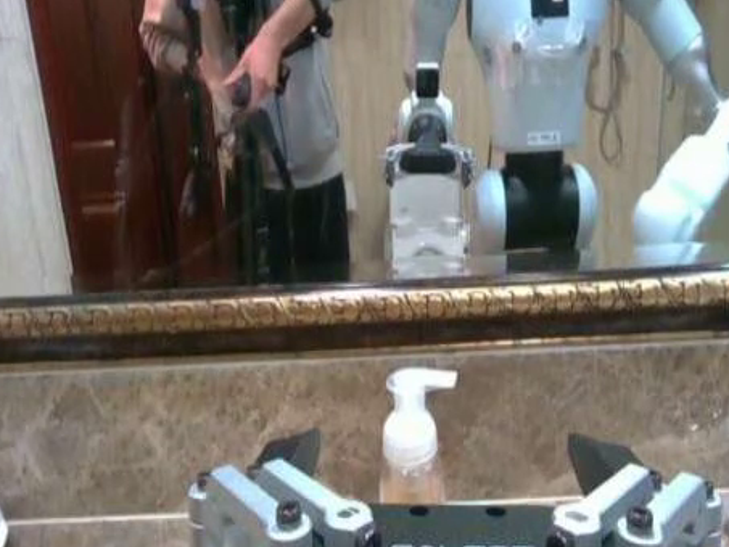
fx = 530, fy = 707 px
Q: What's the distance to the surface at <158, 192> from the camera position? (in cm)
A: 169.6 cm.
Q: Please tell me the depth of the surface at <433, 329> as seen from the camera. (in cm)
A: 42.9 cm.
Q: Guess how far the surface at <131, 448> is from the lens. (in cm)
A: 48.0 cm.
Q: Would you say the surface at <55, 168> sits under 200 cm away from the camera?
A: Yes.
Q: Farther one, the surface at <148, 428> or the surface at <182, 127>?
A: The surface at <182, 127>.
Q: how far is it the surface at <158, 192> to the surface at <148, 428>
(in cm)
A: 133.2 cm.
